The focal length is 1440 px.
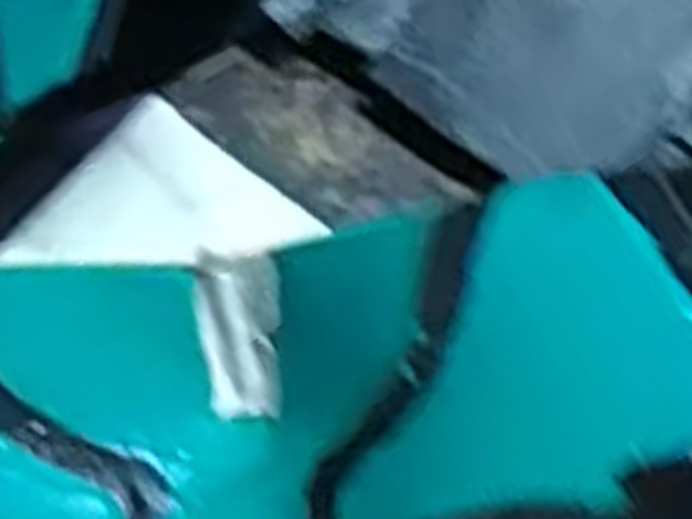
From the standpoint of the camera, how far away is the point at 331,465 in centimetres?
35.0

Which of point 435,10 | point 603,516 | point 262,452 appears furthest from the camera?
point 435,10

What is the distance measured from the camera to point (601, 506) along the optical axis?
0.990 feet

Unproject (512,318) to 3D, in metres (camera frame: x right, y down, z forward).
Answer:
(0.035, 0.013, 0.317)

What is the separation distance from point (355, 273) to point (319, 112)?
132mm

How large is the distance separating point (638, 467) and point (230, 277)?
0.392 ft

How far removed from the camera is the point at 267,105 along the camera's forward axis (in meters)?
0.471

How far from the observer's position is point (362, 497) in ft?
1.104

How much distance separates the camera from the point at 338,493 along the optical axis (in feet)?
1.125

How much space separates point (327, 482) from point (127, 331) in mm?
67

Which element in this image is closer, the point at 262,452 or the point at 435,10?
the point at 262,452

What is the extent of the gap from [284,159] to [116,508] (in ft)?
0.456

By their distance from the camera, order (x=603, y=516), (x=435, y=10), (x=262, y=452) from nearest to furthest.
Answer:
1. (x=603, y=516)
2. (x=262, y=452)
3. (x=435, y=10)

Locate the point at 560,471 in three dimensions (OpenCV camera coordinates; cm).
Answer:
(4.4, 4.4, 30.5)

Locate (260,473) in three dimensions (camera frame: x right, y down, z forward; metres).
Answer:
(-0.022, 0.055, 0.372)

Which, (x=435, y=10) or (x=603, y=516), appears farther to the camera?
(x=435, y=10)

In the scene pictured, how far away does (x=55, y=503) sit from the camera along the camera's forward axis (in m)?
0.360

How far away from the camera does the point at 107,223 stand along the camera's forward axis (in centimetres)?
41.8

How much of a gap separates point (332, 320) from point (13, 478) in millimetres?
91

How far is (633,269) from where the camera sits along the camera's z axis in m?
0.306

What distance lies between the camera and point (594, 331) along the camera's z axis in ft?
1.009

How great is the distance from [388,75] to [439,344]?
15.6cm
